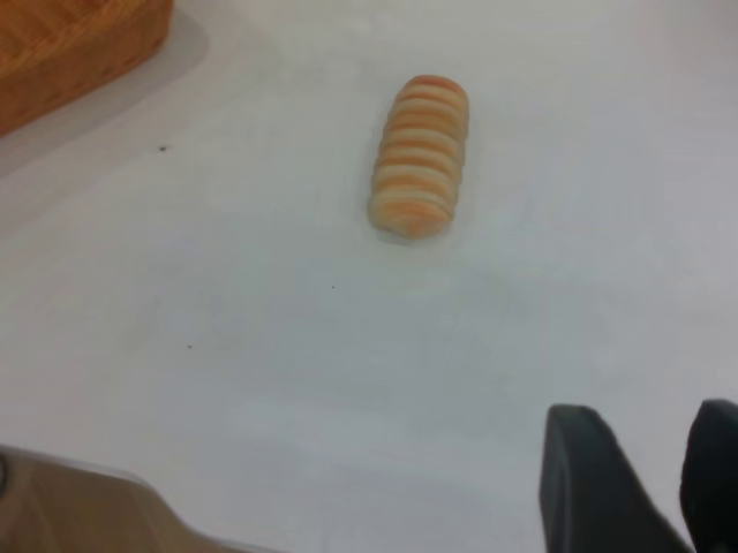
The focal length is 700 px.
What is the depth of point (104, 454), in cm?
42.3
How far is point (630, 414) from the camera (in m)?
0.452
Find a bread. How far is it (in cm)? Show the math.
Position in the image: (421, 156)
Edge pixels: (378, 149), (464, 165)
Apparent size = sqrt((464 - 378)^2 + (165 - 149)^2) = 87 px
Real size ≈ 6.5 cm
Depth = focal length * real size / apparent size = 700 * 6.5 / 87 = 52.3 cm
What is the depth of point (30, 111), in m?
0.518
